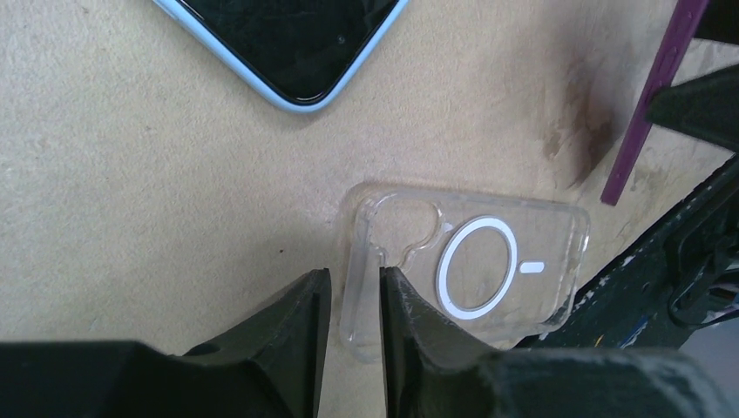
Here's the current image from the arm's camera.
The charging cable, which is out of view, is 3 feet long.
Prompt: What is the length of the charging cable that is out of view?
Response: 3 feet

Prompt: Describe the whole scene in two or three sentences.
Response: A clear phone case with a white ring lies on a beige surface, with black gripper fingers reaching towards it from the bottom. A phone with a dark screen and light blue edge is partly visible at the top. On the right are a thin purple object and some dark items, including a cable.

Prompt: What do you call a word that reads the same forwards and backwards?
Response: A palindrome

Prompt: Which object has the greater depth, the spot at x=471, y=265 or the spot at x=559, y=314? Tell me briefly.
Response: I think the spot at x=559, y=314.

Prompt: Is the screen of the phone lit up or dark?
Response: Dark

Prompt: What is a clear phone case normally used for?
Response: It protects a phone from scratches and knocks while letting its look show through.

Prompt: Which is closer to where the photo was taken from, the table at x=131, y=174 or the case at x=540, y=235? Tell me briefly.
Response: The table, I think.

